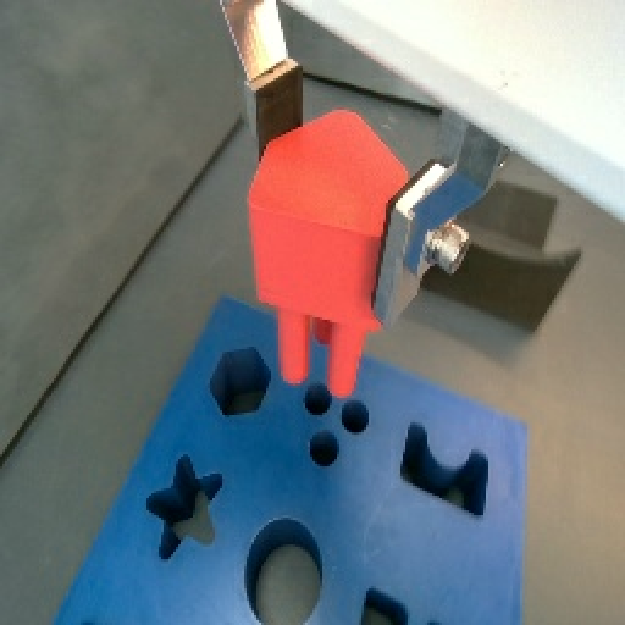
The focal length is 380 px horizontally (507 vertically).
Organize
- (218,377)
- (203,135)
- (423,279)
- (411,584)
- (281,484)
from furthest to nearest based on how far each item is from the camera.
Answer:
(203,135) → (423,279) → (218,377) → (281,484) → (411,584)

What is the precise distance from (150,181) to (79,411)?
0.185m

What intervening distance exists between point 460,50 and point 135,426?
302 mm

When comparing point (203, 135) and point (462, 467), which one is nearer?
point (462, 467)

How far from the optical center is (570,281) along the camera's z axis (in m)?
0.364

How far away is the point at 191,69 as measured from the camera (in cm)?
44.2

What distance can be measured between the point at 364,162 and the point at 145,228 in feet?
1.014

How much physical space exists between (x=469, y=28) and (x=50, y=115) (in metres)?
0.377

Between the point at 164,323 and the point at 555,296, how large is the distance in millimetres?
334

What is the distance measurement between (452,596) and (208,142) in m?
0.413

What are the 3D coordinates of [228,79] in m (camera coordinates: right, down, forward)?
(-0.097, -0.224, 0.481)

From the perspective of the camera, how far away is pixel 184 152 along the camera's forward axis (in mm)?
426

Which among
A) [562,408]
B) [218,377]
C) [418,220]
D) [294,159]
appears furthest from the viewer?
[562,408]

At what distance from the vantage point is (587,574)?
0.250 metres

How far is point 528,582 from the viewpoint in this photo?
0.814 feet

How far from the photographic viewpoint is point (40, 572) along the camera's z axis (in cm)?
25.6

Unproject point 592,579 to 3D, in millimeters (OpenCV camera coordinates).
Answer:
(188, 130, 248)

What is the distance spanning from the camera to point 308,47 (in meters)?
0.529

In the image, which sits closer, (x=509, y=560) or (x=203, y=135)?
(x=509, y=560)

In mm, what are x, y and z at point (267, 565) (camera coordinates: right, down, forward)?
(-25, 125, 254)

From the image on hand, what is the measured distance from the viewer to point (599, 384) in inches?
12.35

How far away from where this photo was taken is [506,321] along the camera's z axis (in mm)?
342
